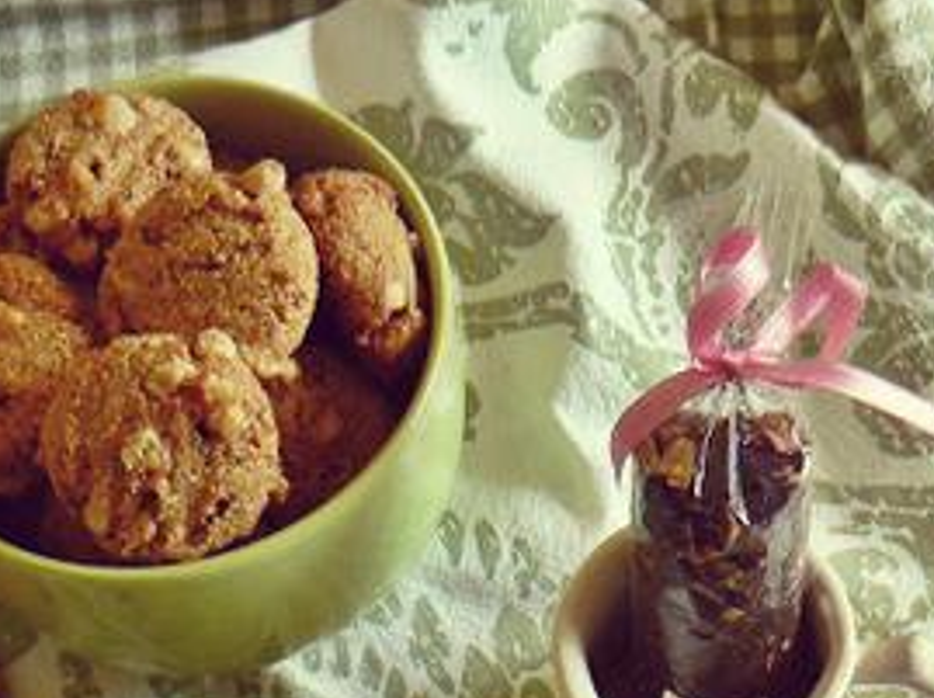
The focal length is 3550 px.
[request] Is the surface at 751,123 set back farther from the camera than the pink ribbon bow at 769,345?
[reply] yes
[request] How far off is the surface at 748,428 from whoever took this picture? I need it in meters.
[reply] That's 0.790 m.
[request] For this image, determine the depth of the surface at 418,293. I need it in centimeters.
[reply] 85.3 cm from the camera.
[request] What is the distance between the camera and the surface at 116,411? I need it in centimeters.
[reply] It's roughly 80.5 cm from the lens.
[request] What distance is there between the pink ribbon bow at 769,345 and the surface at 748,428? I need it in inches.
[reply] ~0.8 in
